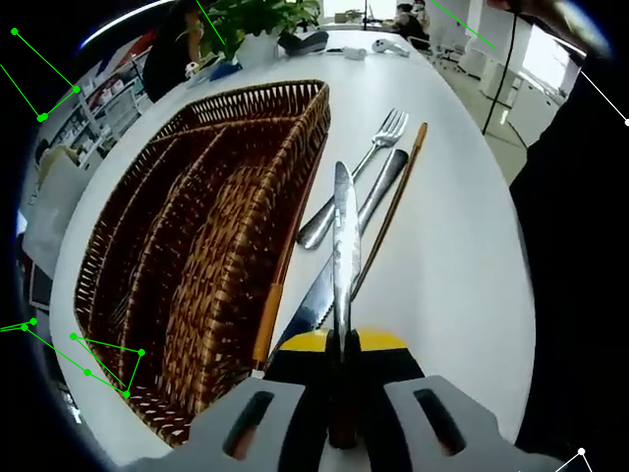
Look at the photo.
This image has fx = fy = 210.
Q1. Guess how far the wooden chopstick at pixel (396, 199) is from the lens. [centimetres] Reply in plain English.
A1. Roughly 16.6 centimetres.

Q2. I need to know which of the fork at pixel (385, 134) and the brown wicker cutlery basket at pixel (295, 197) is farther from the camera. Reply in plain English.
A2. The more distant is the fork.

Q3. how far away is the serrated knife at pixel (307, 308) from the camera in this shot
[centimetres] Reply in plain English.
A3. Roughly 12.9 centimetres.

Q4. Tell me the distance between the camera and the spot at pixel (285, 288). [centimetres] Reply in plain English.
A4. Approximately 13.6 centimetres.

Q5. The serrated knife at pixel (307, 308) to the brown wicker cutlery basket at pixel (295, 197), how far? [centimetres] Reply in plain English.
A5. I get 8.4 centimetres.

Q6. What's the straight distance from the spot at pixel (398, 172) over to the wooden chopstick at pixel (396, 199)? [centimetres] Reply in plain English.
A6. ~3.3 centimetres

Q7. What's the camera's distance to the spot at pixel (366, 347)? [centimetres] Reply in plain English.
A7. Around 8.4 centimetres.

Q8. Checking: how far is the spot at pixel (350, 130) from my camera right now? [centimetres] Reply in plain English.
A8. Approximately 21.4 centimetres.

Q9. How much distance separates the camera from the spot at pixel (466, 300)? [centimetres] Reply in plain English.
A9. About 12.5 centimetres from the camera.

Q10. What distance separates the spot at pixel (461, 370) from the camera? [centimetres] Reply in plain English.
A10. Estimated at 10.2 centimetres.

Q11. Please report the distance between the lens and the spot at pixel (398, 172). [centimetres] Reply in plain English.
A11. About 18.0 centimetres from the camera.

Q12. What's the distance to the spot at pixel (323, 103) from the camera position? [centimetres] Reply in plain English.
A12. It's about 18.3 centimetres away.

